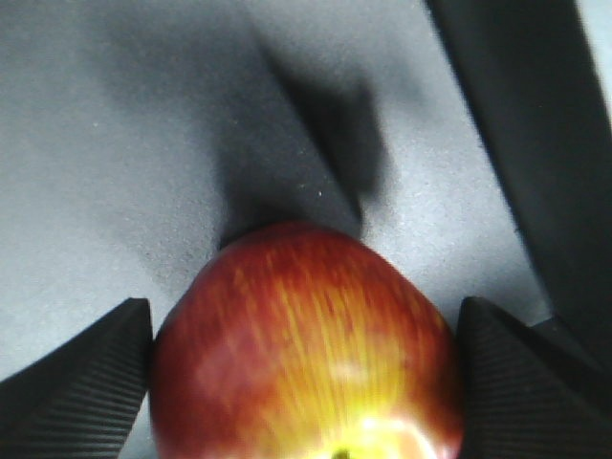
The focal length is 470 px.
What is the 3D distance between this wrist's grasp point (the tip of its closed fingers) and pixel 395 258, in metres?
0.06

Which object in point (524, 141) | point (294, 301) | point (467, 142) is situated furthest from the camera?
point (467, 142)

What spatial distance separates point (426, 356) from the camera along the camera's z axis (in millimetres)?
100

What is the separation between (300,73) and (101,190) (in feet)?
0.23

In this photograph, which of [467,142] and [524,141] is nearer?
[524,141]

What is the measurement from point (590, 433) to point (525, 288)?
0.11 m

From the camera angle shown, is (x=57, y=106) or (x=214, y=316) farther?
(x=57, y=106)

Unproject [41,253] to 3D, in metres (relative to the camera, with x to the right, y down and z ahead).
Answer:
(-0.085, 0.012, 0.155)

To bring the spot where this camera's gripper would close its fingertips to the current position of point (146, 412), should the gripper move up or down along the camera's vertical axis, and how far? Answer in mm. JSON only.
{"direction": "down", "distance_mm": 45}

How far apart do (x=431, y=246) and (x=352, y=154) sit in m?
0.04

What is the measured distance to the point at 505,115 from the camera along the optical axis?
127 millimetres

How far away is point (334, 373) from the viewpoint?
0.09 m

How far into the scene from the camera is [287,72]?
13.4 cm

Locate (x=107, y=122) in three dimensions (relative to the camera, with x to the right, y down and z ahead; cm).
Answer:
(-5.7, -2.7, 13.8)

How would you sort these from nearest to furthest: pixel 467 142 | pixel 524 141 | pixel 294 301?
pixel 294 301, pixel 524 141, pixel 467 142

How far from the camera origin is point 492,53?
0.12 m

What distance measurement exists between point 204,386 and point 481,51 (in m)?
0.10

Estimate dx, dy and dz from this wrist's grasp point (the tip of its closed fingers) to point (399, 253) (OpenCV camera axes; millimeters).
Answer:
(32, -18, 42)

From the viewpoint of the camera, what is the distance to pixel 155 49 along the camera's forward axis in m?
0.13

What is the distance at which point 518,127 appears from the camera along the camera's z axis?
0.406ft

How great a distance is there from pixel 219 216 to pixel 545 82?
97 mm

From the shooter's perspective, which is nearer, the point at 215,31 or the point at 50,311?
the point at 215,31

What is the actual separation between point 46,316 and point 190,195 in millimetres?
69

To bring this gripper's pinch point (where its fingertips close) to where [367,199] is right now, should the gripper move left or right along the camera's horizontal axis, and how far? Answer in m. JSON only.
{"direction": "right", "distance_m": 0.020}

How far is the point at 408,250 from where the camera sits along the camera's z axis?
6.38 inches

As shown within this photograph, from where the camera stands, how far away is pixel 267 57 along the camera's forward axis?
0.13 meters

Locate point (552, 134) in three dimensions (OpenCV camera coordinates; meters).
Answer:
(0.056, -0.019, 0.109)
